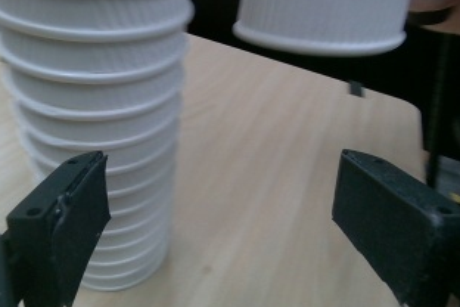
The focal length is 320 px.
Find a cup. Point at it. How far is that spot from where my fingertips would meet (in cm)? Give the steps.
Where the fingertips would meet: pixel (217, 170), depth ≈ 11.4 cm
Cup: pixel (319, 12), depth ≈ 12.3 cm
Ahead = object depth − fingertip depth = 12.3 − 11.4 = 0.9 cm
Right of the fingertips ≈ 4.0 cm
Down from the fingertips ≈ -6.0 cm
Distance = √(ahead² + right² + down²) = √(0.9² + 4.0² + (-6.0)²) = 7.3 cm
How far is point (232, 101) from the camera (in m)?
0.408
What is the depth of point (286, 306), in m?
0.212
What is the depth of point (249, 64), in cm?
50.1
